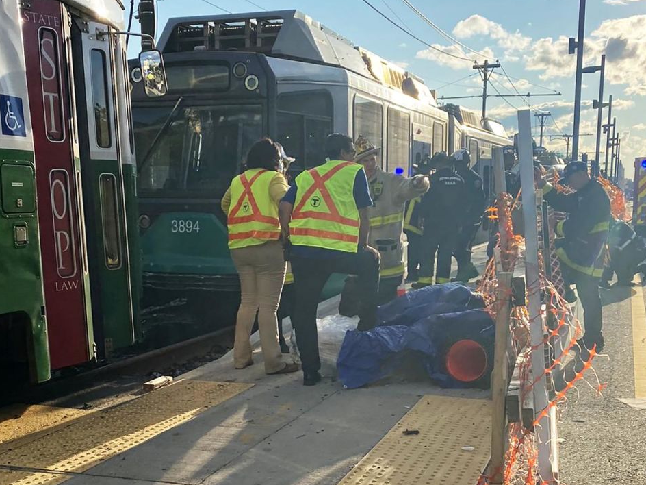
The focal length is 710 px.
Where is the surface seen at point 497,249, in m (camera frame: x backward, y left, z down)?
(-4.74, -1.15, 0.04)

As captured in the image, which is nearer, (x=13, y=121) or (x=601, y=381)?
(x=13, y=121)

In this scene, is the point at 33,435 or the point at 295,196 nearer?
the point at 33,435

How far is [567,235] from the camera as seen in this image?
22.1ft

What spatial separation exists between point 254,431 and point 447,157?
591 centimetres

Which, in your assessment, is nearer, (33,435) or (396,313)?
(33,435)

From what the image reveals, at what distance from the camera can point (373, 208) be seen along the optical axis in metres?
7.48

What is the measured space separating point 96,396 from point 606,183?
7948 mm

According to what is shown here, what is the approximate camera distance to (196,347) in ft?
23.4

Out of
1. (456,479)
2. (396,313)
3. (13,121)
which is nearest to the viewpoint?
(456,479)

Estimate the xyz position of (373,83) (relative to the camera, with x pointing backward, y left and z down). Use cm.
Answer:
(-960, -67, -214)

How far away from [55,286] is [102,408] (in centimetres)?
105

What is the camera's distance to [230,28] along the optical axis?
30.6 ft

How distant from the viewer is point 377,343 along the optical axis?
5.22 m

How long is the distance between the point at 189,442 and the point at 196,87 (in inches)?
183

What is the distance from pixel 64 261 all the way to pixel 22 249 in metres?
0.39

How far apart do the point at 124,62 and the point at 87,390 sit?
8.63 feet

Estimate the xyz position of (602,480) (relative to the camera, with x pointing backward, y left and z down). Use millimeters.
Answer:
(-3774, -1458, 1242)

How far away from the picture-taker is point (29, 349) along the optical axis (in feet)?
14.3

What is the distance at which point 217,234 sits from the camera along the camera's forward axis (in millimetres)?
7672

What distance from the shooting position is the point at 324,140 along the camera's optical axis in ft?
27.1

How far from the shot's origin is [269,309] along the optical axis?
5.56 m

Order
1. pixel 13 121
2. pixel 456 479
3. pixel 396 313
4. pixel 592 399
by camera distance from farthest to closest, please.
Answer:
1. pixel 396 313
2. pixel 592 399
3. pixel 13 121
4. pixel 456 479
